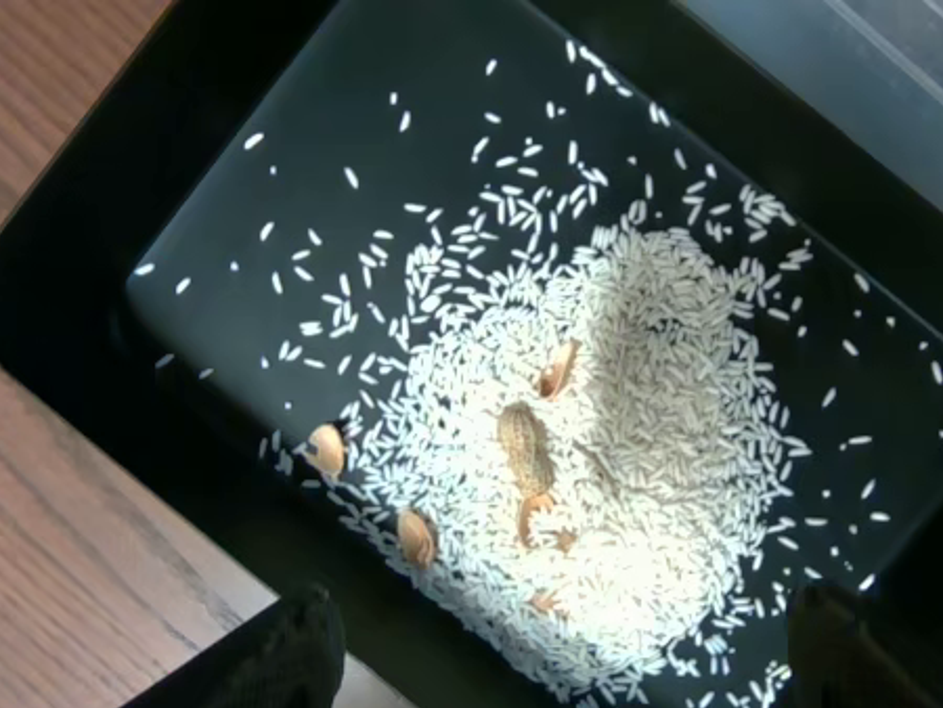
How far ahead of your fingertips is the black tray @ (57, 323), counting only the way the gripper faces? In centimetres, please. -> 11.6 centimetres
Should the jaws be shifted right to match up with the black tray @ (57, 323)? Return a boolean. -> false
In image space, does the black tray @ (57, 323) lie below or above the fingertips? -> above
